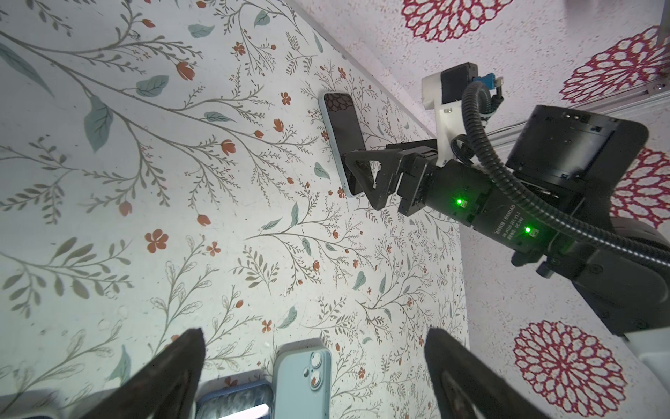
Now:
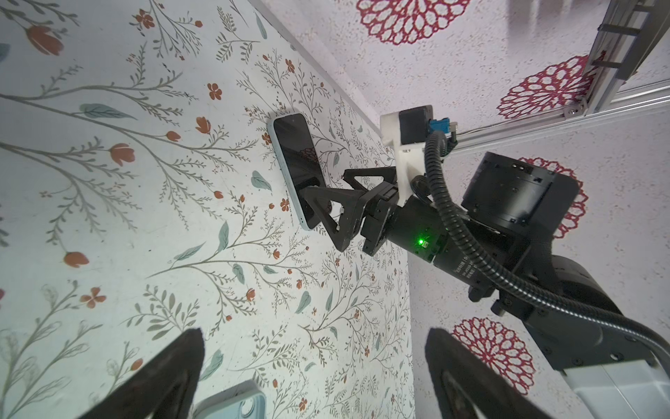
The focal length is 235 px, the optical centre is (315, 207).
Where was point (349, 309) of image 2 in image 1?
[402, 295]
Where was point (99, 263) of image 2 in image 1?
[216, 224]
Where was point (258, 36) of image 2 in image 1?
[316, 51]
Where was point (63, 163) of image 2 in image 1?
[195, 153]
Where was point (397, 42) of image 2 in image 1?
[442, 39]
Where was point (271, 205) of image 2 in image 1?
[330, 192]
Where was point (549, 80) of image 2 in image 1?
[622, 55]
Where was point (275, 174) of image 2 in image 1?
[332, 165]
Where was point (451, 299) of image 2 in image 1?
[514, 300]
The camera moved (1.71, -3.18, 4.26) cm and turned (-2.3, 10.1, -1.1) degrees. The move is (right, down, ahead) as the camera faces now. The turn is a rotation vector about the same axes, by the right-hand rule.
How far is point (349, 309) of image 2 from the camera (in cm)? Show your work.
Same point in image 1: (402, 295)
Lens distortion: small, but non-square pixels can throw off triangulation
Depth ≈ 40.5 cm
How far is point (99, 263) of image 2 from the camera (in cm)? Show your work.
Same point in image 1: (216, 224)
Lens distortion: small
Corrected for the turn = (216, 224) rotated by (2.3, -10.1, 1.1) degrees = (163, 213)
Parallax in x = 163 - 99 = 64 px
Pixels from centre = 163 - 315 = -152 px
Depth = (focal length × move right - pixels from centre × move ahead) / parallax = (235 × 1.71 - (-152) × 4.26) / 64 = (401.85 - (-647.52)) / 64 = 1049.37 / 64 = 16.4 cm
